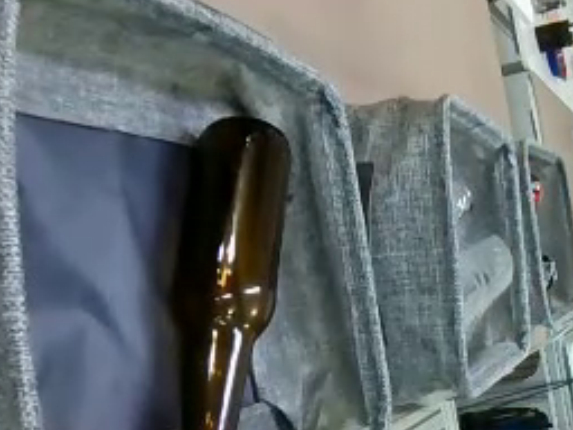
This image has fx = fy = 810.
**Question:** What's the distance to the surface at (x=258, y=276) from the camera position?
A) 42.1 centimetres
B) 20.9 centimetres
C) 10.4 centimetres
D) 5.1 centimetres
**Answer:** A) 42.1 centimetres

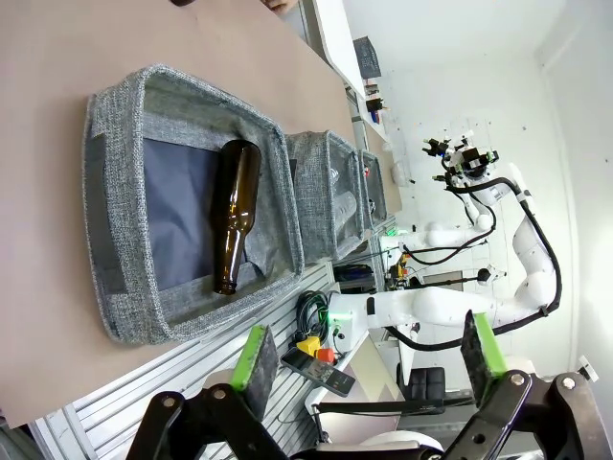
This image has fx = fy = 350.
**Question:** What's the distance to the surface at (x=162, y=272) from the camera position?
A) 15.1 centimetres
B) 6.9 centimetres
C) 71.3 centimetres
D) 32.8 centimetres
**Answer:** D) 32.8 centimetres

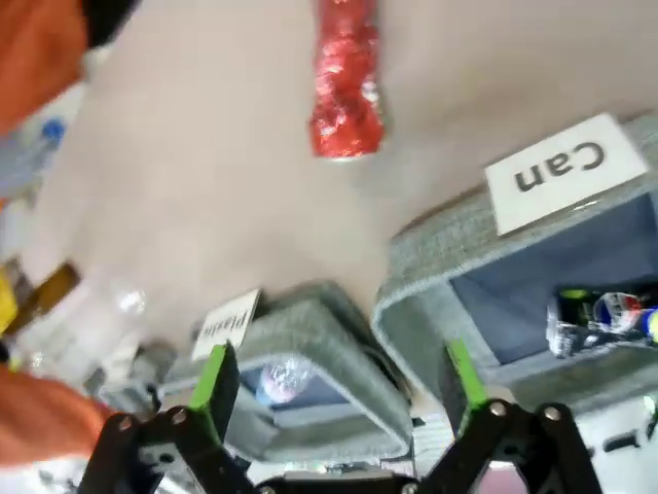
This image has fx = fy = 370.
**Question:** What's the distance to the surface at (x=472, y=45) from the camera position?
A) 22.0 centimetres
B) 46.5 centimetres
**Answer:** A) 22.0 centimetres

